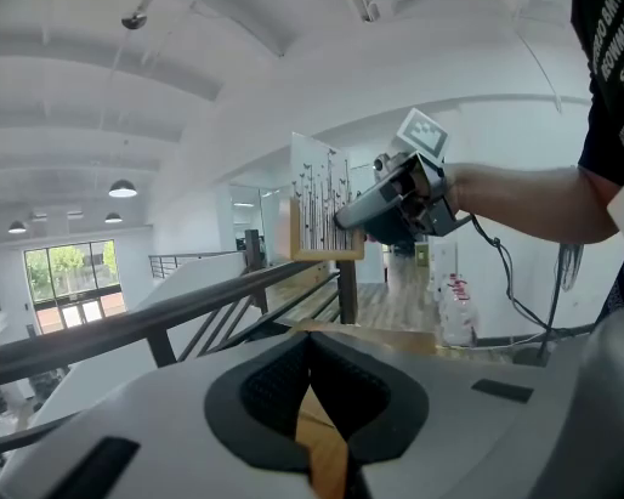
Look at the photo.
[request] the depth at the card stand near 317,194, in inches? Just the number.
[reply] 8.1
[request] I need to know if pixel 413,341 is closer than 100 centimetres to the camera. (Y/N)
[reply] Y.
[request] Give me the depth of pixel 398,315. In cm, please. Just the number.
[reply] 216.6
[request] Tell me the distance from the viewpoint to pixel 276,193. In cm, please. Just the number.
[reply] 436.0
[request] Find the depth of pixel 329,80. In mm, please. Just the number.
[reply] 1483
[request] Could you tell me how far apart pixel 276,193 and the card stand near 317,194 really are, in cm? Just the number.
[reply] 445.0
